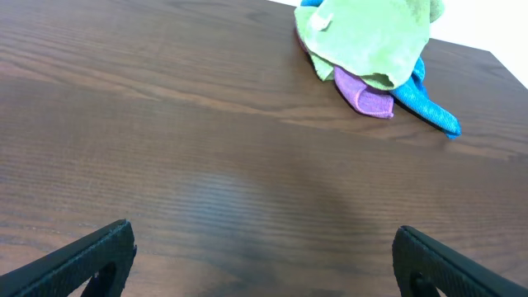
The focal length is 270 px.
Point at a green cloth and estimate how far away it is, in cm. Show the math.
Pixel: (373, 40)
Edges: (305, 44), (425, 44)
Apparent size = 425 - 305 = 120 px
Actual size ~ 16.9 cm
Distance = focal length * actual size / apparent size = 270 * 16.9 / 120 = 38.0 cm
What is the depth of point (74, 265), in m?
0.066
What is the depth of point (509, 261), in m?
0.256
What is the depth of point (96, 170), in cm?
23.3
